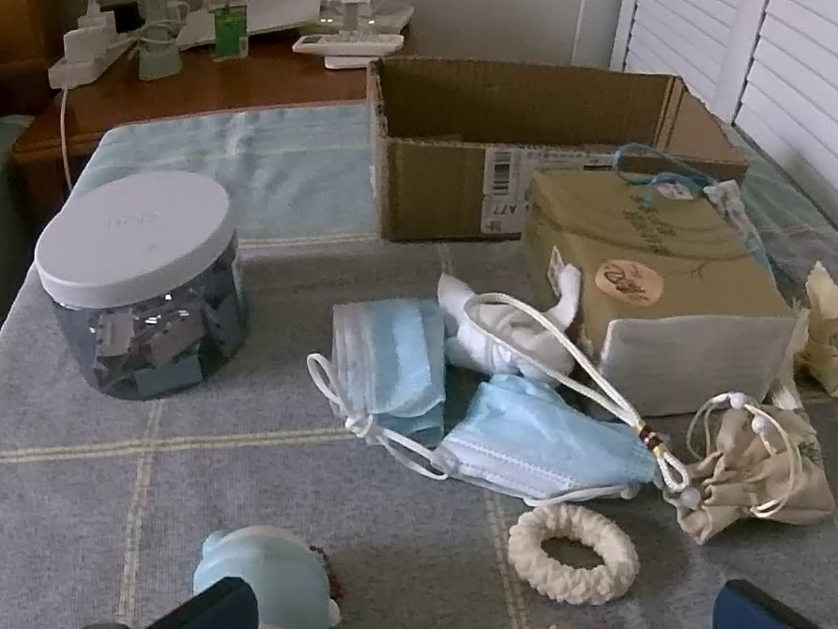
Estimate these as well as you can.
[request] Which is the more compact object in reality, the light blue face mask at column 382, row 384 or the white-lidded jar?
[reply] the light blue face mask
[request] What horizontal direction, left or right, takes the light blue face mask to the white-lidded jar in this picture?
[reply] left
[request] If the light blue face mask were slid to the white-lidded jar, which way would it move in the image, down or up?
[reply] up
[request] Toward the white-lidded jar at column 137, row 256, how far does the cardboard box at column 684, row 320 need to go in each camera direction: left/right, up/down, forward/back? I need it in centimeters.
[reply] 23.2 cm to the left, then 2.9 cm up, then 1.1 cm back
